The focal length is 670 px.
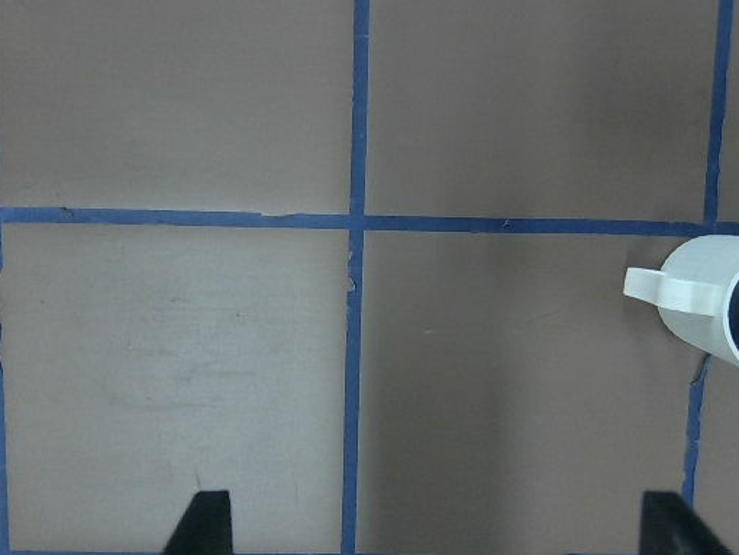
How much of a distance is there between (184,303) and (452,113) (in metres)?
0.219

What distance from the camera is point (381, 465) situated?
469 mm

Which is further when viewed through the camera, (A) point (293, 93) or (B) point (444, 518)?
(B) point (444, 518)

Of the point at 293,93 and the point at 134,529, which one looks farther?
the point at 134,529

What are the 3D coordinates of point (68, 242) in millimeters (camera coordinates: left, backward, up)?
(199, -448, 23)

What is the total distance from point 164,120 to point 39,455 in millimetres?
244

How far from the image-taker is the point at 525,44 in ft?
1.424

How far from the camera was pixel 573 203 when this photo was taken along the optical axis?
0.447 meters

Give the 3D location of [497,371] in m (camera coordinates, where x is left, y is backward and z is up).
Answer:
(-0.088, -0.461, -0.065)

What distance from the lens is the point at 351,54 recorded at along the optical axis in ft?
1.425

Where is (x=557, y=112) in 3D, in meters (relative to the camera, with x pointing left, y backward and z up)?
(-0.124, -0.440, 0.109)

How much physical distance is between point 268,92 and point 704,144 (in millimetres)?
292

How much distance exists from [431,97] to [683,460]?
30.8 cm

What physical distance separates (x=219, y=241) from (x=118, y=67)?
0.424 ft

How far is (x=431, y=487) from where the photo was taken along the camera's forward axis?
1.545 ft

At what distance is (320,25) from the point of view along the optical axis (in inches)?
17.00

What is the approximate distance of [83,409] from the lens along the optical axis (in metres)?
0.462

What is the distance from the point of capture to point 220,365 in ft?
1.507

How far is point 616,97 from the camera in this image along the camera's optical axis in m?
0.439

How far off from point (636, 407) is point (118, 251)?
370mm

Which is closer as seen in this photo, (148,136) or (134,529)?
(148,136)
